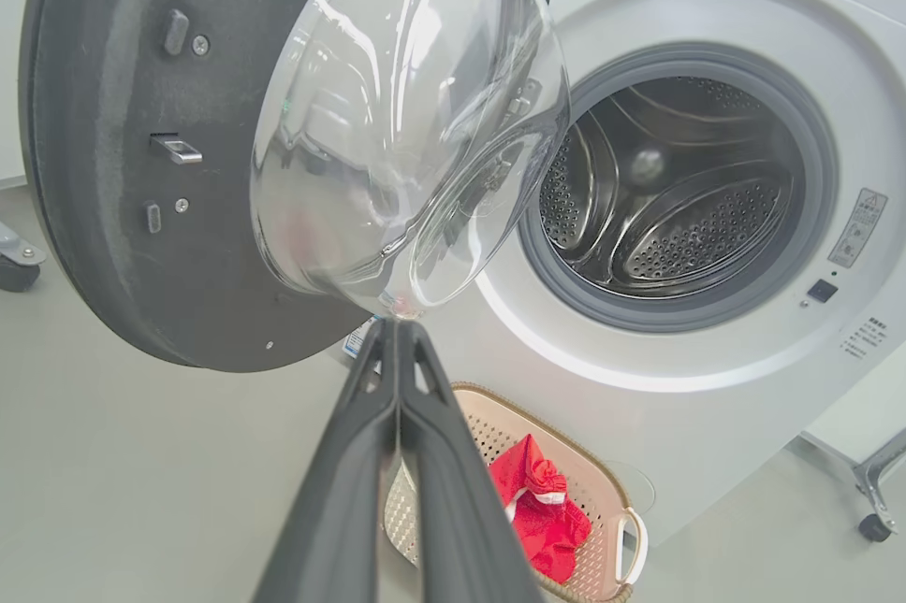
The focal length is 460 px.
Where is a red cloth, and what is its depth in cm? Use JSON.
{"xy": [551, 524], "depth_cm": 57.7}
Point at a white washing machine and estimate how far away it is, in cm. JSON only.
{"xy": [805, 230], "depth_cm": 47.3}
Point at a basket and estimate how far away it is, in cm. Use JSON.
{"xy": [502, 423], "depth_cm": 65.5}
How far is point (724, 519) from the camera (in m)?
0.846
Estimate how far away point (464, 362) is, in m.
0.685
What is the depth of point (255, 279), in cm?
29.5
